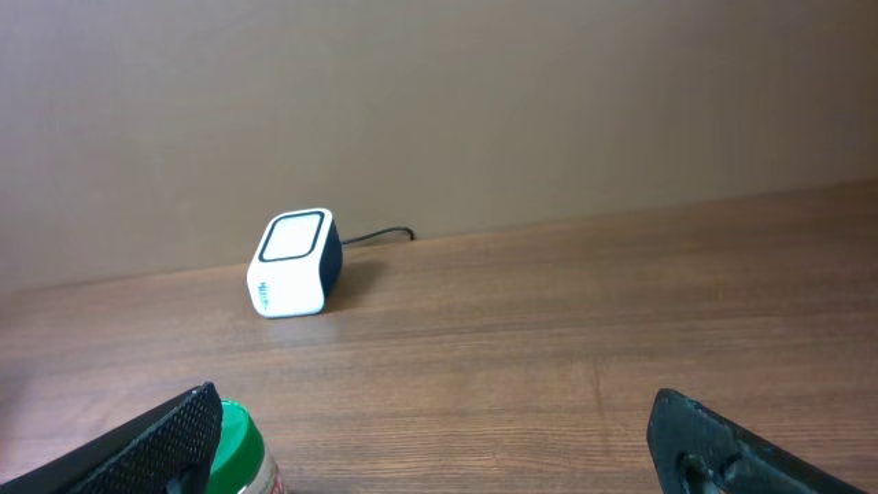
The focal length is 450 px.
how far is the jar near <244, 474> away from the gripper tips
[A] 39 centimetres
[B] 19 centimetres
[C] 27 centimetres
B
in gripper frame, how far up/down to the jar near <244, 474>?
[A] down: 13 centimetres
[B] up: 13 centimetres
A
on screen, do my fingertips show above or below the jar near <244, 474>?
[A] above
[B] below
A
